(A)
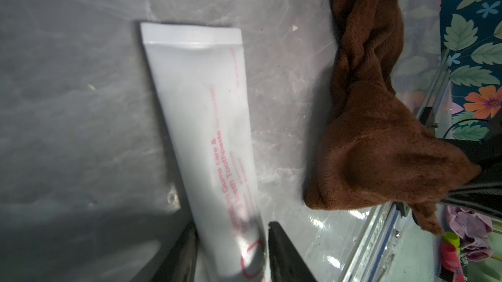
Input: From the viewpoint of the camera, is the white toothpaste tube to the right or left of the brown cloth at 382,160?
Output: Left
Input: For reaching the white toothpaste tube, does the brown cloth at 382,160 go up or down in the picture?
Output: Up
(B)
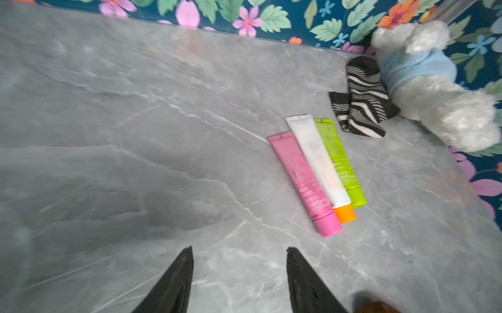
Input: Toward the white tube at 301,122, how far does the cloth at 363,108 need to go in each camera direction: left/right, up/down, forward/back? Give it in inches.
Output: Left: 5.4 inches / down: 1.4 inches / back: 1.7 inches
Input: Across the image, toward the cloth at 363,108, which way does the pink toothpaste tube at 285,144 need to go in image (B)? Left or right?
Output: Right
